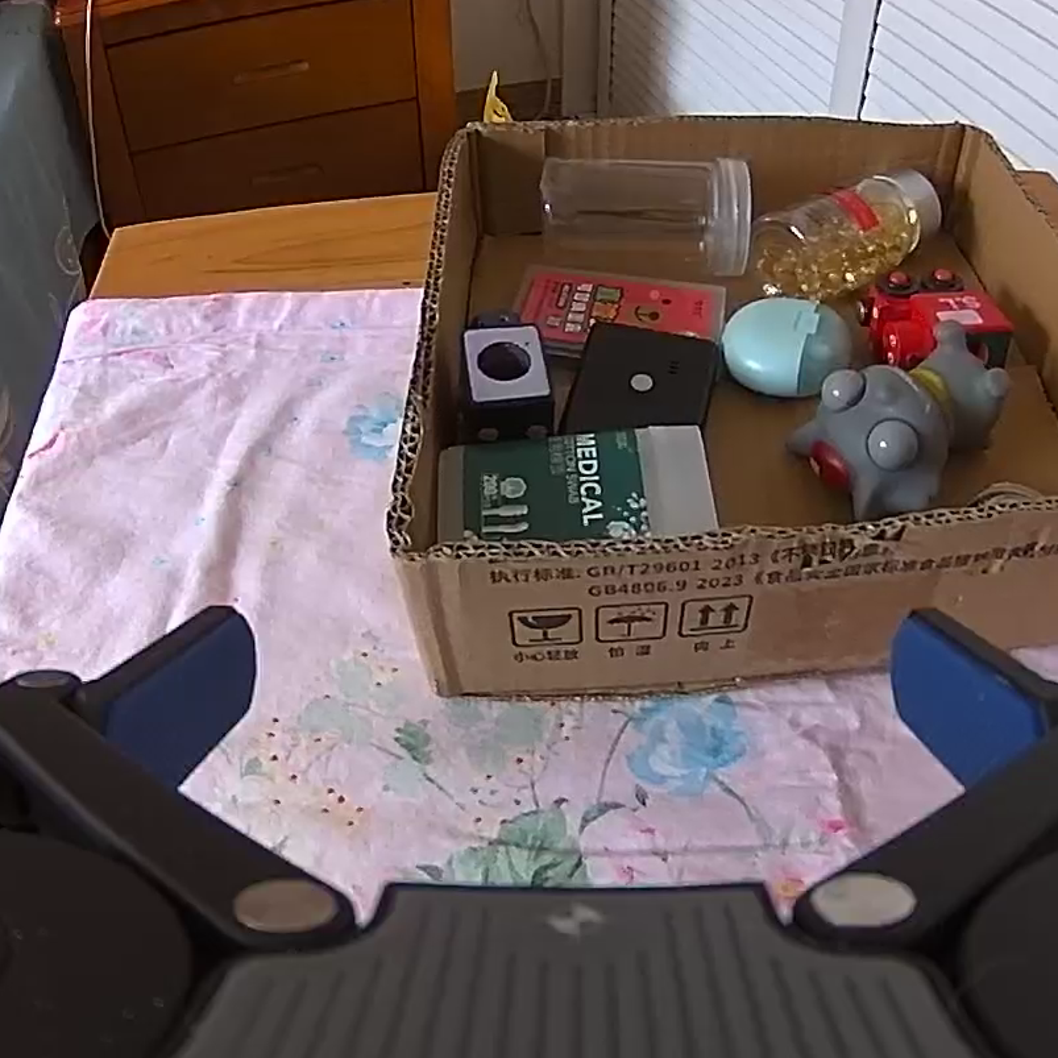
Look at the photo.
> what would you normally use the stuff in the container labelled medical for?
cleaning wounds or applying medicine
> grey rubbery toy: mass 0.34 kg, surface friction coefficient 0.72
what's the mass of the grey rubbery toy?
0.34 kg
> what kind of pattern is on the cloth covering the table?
it has a floral pattern with blue flowers and green leaves on pale pink.
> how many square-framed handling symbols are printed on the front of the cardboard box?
three
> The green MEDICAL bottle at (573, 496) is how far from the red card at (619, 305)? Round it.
13 cm.
